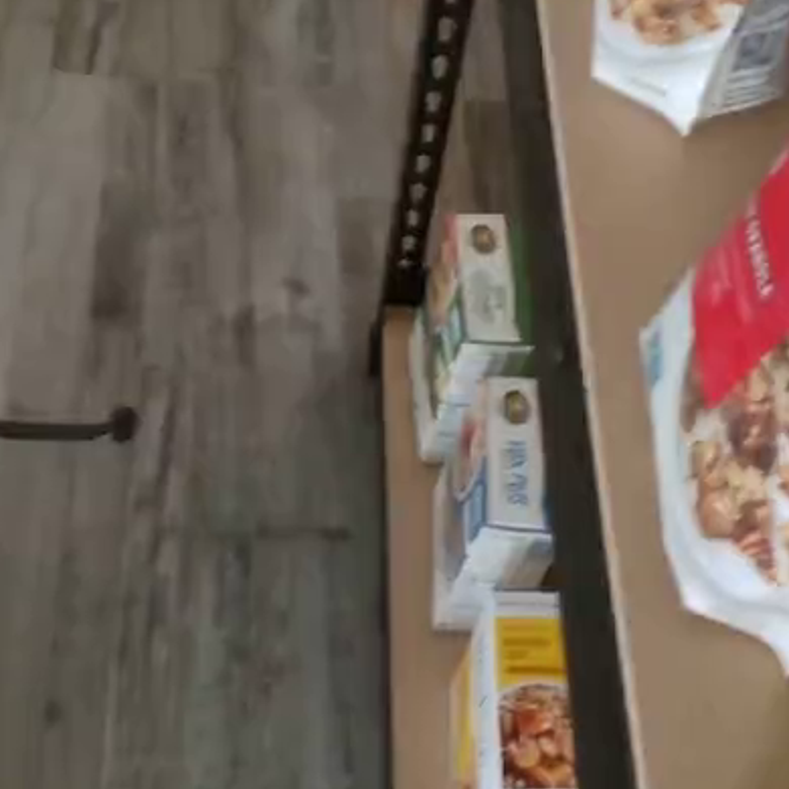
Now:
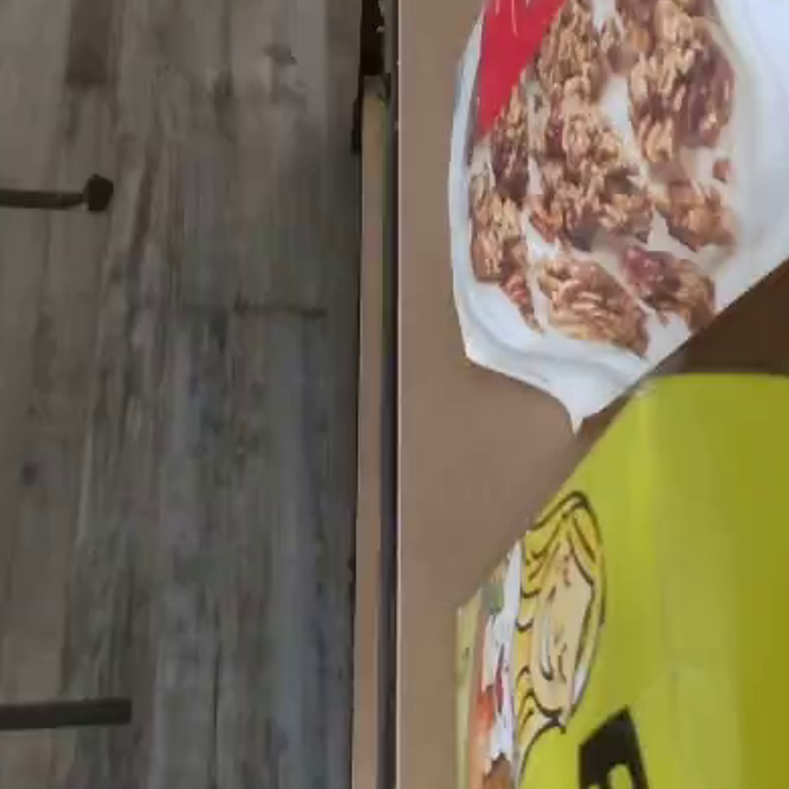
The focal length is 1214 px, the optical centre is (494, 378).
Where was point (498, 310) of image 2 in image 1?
[728, 565]
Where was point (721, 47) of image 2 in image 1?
out of view
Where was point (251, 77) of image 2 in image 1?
[270, 308]
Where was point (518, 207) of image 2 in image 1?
[765, 474]
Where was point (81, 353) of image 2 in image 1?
[106, 583]
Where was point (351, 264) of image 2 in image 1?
[371, 486]
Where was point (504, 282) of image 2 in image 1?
[739, 539]
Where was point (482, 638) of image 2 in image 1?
out of view
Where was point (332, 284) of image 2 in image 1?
[354, 506]
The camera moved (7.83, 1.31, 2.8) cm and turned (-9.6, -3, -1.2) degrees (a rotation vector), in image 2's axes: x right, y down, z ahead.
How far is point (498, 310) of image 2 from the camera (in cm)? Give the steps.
Match in image 1: (728, 565)
Lens distortion: small
Corrected for the turn = (728, 565) rotated by (9.6, 3, 1.2) degrees = (790, 367)
Disparity in x = 790 − 498 = 292 px
Pixels from centre = 790 − 494 = 296 px
Depth = (focal length × move right − pixels from centre × move ahead) ÷ disparity = (1214 × 7.83 − 296 × 2.8) ÷ 292 = (9505.62 − 828.8) ÷ 292 = 8676.82 ÷ 292 = 29.7 cm
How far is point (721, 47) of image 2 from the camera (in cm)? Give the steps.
Match in image 1: out of view, so can't triangulate
Estimated depth ≈ 20.3 cm
